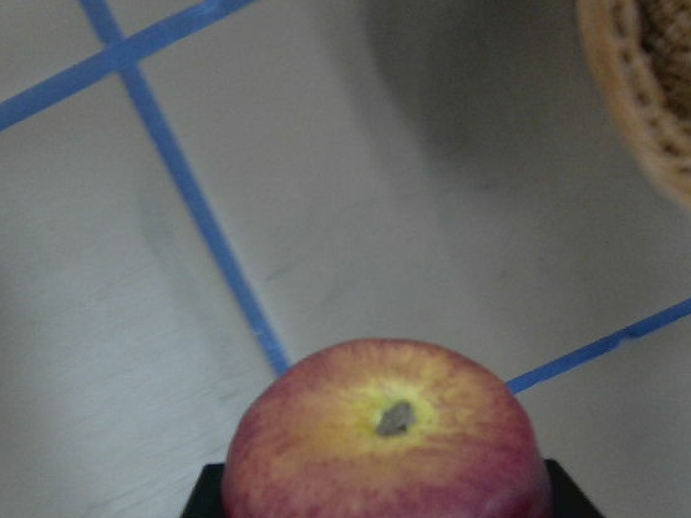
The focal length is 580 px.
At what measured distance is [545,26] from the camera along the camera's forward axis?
0.872 feet

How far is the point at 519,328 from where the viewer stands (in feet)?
1.025

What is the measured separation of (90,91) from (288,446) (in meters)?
0.190

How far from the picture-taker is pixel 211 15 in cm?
24.7

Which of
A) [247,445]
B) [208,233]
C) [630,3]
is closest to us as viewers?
[247,445]

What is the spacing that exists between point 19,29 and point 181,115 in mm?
72

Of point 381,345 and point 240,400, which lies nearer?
point 381,345

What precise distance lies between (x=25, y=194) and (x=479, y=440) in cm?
22.8

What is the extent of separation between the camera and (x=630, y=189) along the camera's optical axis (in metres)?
0.296

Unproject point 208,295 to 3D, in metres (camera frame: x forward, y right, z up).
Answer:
(0.284, -0.068, -0.018)

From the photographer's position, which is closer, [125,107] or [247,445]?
[247,445]

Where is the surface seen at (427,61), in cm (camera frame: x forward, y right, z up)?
(26.4, 3.7, 9.0)

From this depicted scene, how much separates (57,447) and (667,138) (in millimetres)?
319

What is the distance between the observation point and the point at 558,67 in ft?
0.894

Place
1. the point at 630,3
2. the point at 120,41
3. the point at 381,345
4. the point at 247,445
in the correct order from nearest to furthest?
the point at 247,445 → the point at 381,345 → the point at 630,3 → the point at 120,41

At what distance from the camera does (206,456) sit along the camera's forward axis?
1.023 feet

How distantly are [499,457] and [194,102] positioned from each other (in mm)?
199

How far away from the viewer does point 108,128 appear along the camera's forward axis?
255 mm

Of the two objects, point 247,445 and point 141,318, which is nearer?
point 247,445

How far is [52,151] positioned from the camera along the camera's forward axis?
0.837ft

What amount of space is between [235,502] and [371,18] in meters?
0.208

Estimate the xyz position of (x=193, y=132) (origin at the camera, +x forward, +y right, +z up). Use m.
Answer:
(0.260, -0.069, 0.057)

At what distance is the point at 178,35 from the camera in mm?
248
